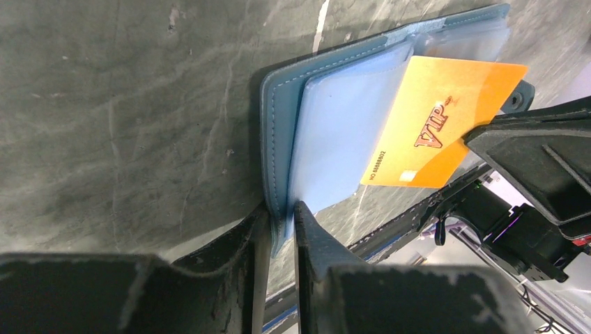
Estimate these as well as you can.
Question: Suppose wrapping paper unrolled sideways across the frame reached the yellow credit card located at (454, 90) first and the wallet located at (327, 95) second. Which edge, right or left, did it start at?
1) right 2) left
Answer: 1

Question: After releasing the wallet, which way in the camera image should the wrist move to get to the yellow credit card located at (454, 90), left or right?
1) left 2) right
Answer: 2

